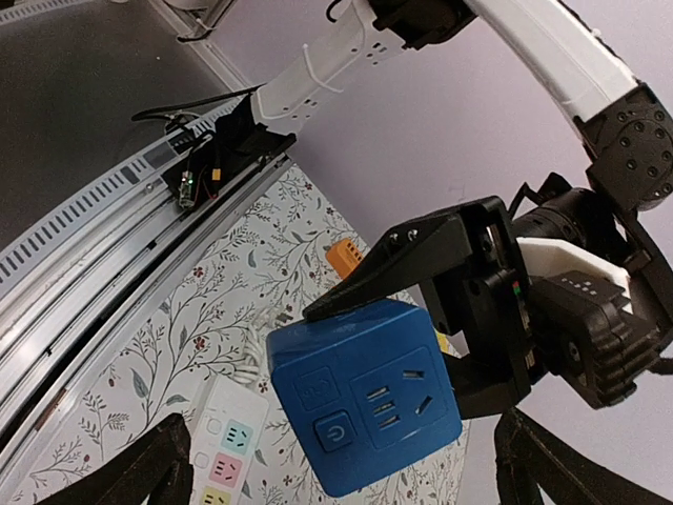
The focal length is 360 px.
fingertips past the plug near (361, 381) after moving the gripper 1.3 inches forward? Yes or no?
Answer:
Yes
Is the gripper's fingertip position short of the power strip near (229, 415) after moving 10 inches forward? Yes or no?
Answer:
No
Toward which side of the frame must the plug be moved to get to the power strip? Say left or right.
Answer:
Left
